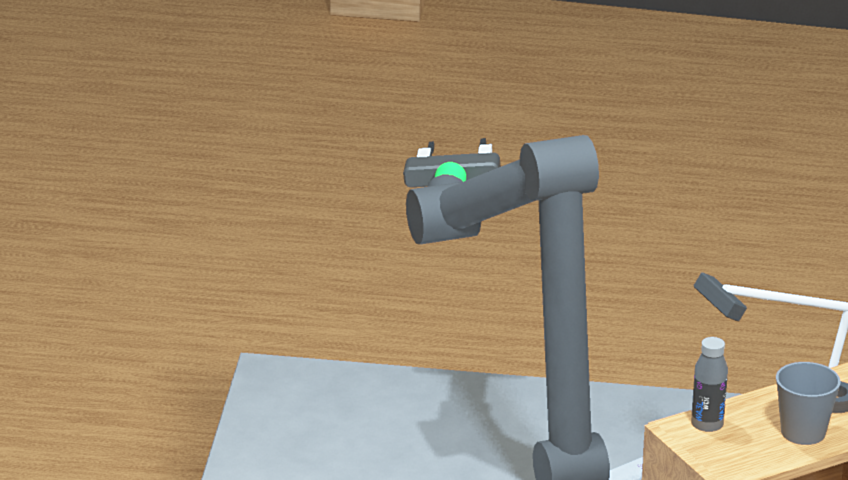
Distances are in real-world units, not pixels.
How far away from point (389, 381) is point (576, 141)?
67.4 centimetres

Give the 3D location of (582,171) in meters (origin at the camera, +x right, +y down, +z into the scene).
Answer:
(0.218, -0.094, 4.946)

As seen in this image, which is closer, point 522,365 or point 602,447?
point 602,447

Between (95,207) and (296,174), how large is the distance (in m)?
0.43

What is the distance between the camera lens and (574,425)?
5061 millimetres

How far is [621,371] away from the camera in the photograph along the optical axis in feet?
22.29

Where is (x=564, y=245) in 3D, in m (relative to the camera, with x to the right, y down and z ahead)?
(0.195, 0.008, 4.979)

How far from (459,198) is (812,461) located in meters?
0.67

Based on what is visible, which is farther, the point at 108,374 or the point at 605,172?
the point at 605,172

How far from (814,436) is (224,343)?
225.2cm

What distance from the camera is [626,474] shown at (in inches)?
204.20

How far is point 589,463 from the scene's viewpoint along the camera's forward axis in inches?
199.89

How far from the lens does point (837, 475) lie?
506.7cm

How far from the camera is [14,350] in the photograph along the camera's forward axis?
6812 millimetres

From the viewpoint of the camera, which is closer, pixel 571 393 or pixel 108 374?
pixel 571 393

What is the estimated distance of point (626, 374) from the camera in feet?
22.27

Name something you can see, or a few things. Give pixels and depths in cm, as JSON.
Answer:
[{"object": "cup", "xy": [806, 401], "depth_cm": 474.6}]

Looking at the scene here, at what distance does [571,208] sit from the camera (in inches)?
195.50
